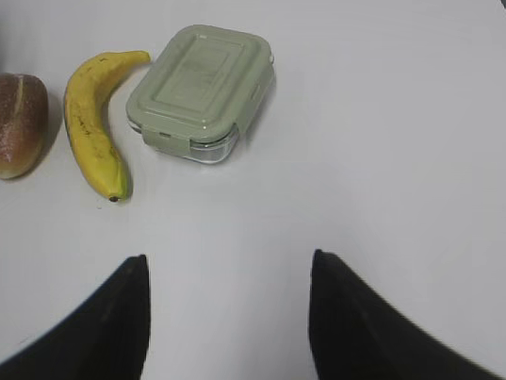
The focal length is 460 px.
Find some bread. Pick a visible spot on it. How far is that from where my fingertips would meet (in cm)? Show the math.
Where the fingertips would meet: at (228, 287), depth ≈ 12.1 cm
Bread: at (9, 106), depth ≈ 41.2 cm
Ahead = object depth - fingertip depth = 41.2 - 12.1 = 29.1 cm
Right of the fingertips ≈ -19.6 cm
Down from the fingertips ≈ -10.0 cm
Distance = sqrt(ahead^2 + right^2 + down^2) = sqrt(29.1^2 + (-19.6)^2 + (-10.0)^2) = 36.5 cm
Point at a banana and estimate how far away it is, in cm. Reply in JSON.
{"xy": [91, 85], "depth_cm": 45.6}
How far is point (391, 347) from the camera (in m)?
0.077
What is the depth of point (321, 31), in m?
0.532
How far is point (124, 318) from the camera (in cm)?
9.5
